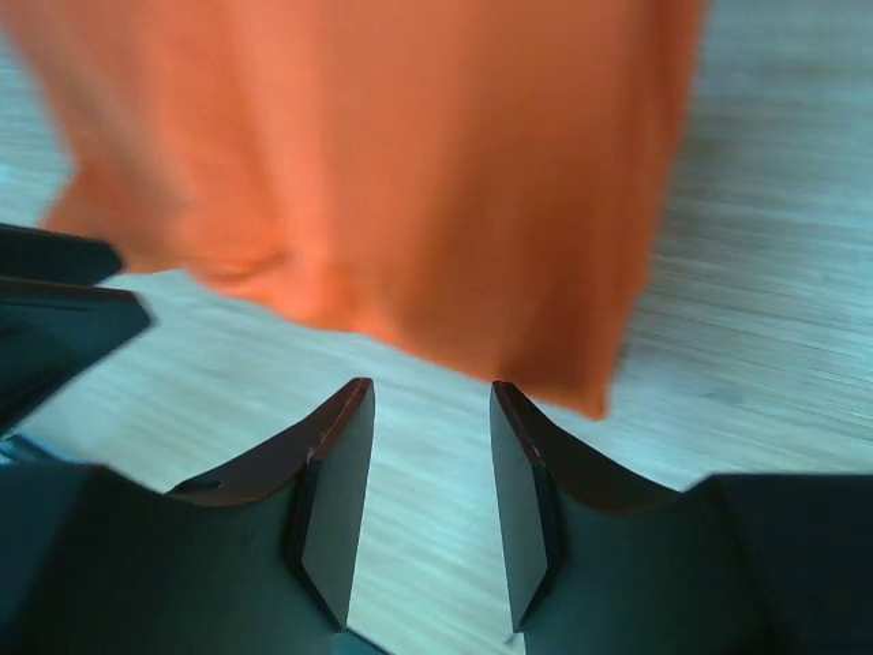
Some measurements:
I need to line up with the orange t-shirt at x=426, y=176. How far sideways?
It comes to 0.1 centimetres to the left.

Tell me whether the jaws would still fall short of the orange t-shirt at x=426, y=176 once pushed 9 centimetres along their axis.
No

